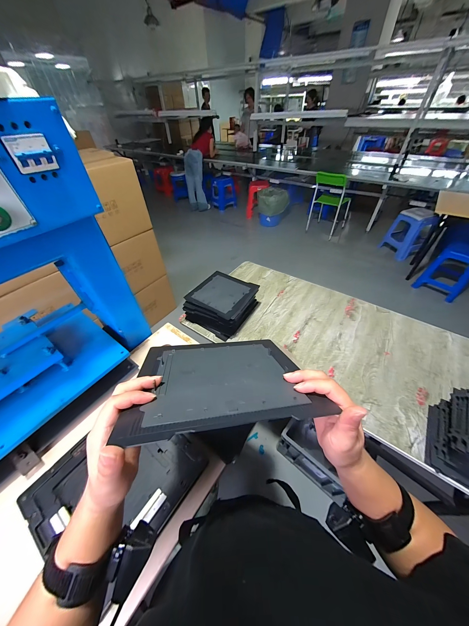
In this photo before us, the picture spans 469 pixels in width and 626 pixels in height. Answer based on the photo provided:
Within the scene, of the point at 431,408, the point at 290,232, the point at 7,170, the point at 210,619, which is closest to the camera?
the point at 210,619

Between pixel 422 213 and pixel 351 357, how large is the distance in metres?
2.14

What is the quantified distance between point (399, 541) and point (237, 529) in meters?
0.21

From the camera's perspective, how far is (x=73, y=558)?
0.22 meters

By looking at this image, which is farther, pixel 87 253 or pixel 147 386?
pixel 87 253

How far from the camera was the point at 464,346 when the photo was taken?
2.658ft

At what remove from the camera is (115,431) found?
21.2 centimetres

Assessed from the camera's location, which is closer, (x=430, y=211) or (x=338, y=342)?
(x=338, y=342)

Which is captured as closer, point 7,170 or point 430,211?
point 7,170

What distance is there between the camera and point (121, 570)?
234mm

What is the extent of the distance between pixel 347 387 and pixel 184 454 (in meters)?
0.55

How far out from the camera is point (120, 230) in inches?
48.83

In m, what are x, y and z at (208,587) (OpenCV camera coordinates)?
(-0.033, 0.353, 0.271)

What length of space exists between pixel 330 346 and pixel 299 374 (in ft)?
1.98

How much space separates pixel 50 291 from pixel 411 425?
1749mm

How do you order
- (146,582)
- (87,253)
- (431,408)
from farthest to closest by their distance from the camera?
1. (431,408)
2. (87,253)
3. (146,582)

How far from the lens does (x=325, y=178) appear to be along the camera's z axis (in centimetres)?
227.6

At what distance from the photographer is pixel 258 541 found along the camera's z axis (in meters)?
0.31

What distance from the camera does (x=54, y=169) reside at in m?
0.36

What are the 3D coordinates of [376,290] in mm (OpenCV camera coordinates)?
(1511, -236, 2243)

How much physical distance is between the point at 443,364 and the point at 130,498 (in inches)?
40.65

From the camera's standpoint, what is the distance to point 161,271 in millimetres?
1534

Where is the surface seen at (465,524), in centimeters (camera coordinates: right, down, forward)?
(108.8, 99.5, 99.3)
